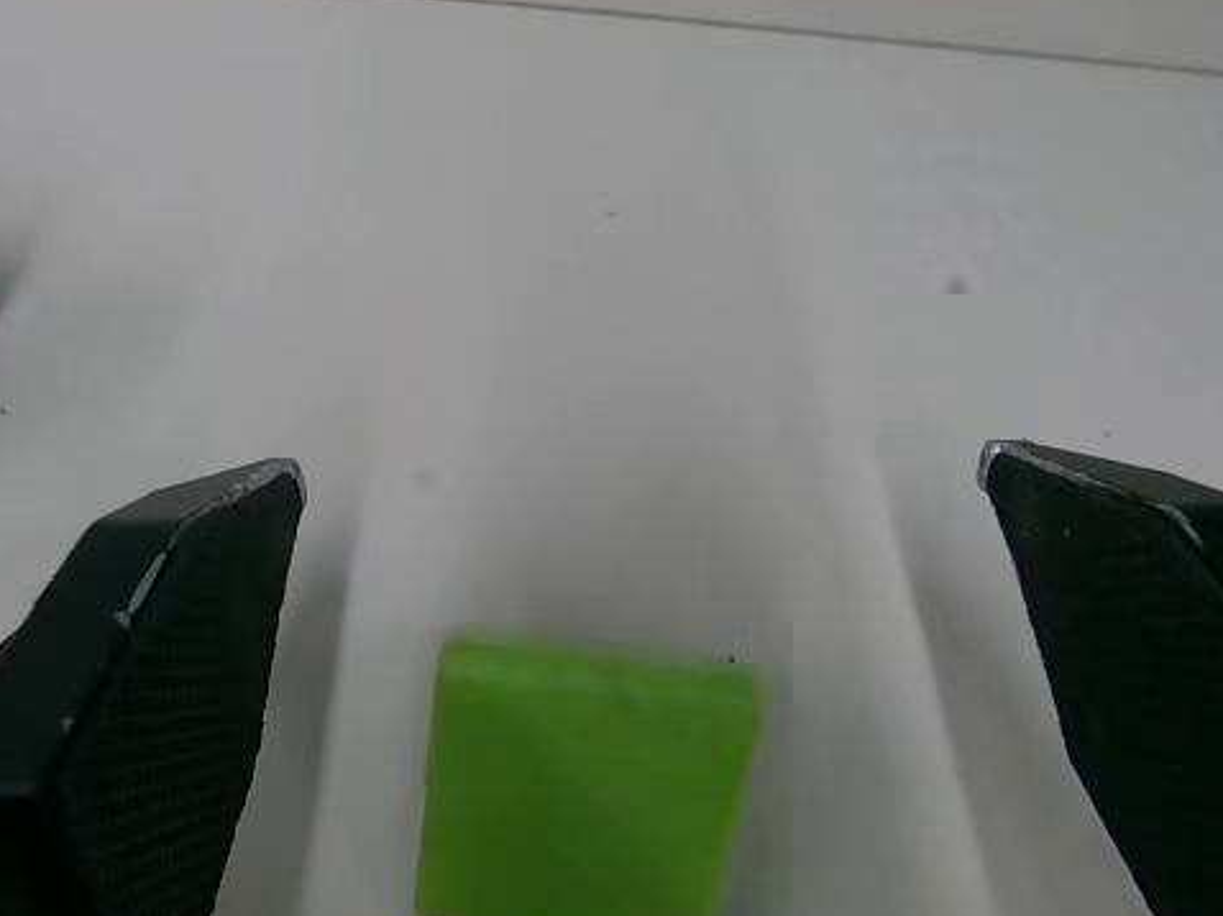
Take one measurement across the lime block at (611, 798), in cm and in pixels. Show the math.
Real span ≈ 2.9 cm
Endpoints: (424, 772), (738, 817)
Span in the image = √((738 - 424)² + (817 - 772)²) = 317 px
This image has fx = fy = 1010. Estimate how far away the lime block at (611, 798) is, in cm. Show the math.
Distance = focal length × real span / span in the image = 1010 × 2.9 / 317 = 9.2 cm
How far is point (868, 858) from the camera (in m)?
0.100
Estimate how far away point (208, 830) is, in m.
0.076
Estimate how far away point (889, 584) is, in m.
0.121
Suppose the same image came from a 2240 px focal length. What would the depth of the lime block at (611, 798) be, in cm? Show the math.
Distance = focal length × real span / span in the image = 2240 × 2.9 / 317 = 20.5 cm
